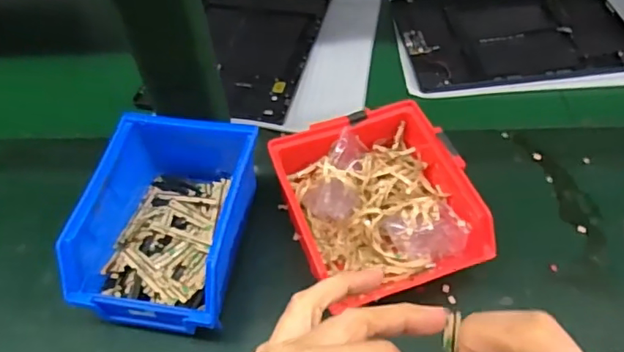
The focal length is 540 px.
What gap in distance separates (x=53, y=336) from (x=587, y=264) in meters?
0.393

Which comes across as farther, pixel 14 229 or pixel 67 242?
pixel 14 229

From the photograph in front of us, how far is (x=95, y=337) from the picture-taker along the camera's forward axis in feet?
1.249

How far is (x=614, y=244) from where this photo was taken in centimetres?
40.6

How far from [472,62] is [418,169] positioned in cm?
19.0

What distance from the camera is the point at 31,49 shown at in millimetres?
1162

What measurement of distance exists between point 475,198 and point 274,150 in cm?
14.5

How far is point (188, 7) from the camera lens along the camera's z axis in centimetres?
35.1

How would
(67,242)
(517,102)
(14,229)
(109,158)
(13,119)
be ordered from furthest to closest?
(13,119) > (517,102) > (14,229) > (109,158) > (67,242)

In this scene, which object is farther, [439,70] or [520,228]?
[439,70]

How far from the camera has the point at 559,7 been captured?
0.597 meters

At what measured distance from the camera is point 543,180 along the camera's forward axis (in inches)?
17.38

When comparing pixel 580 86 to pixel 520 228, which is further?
pixel 580 86

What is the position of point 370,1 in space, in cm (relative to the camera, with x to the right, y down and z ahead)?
(6.7, -19.9, 61.3)

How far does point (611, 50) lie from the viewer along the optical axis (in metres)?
0.545

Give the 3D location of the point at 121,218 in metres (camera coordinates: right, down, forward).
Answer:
(-0.143, 0.032, 0.401)

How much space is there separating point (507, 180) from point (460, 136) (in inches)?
2.24

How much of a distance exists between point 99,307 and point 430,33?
0.426 m

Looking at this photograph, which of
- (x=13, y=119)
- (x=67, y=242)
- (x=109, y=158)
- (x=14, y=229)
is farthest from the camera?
(x=13, y=119)

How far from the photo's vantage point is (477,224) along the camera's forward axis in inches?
14.26

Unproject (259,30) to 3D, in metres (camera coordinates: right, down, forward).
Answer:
(-0.058, -0.162, 0.596)

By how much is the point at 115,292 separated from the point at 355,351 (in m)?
0.223

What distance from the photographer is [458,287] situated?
1.283 ft
